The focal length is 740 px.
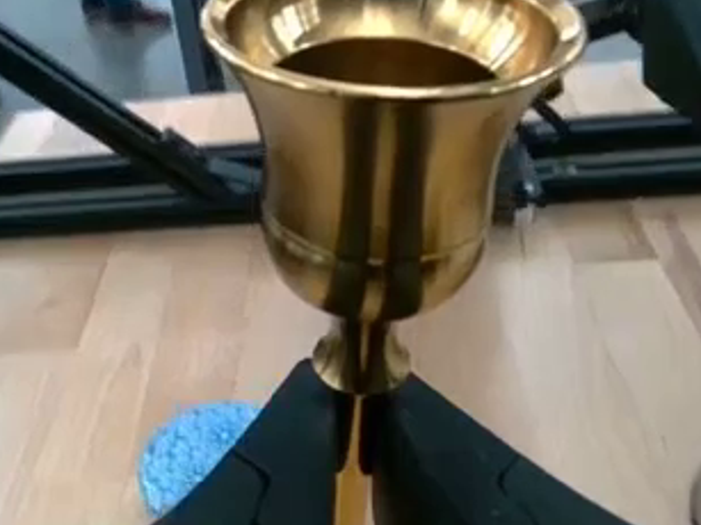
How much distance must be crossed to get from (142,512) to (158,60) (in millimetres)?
2445

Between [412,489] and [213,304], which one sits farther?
[213,304]

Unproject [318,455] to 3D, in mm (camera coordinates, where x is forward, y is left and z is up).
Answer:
(74, 3, -19)

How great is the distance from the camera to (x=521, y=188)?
1.476 feet

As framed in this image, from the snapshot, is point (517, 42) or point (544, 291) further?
point (544, 291)

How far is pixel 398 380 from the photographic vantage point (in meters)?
0.095

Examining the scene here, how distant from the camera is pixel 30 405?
0.369 metres

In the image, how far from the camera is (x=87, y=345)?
1.317 feet

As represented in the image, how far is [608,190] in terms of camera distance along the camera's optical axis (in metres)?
0.474

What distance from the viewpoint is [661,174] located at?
18.36 inches

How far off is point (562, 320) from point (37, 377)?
0.921 feet

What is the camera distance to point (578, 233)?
45.2cm

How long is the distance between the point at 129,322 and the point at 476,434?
14.28 inches

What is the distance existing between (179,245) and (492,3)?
1.308 feet

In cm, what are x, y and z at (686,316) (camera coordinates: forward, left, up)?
(39.4, -17.1, -2.8)

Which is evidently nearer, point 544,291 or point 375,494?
point 375,494

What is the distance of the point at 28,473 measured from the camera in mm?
336

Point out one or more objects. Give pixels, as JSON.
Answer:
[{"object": "cup", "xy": [391, 83]}]
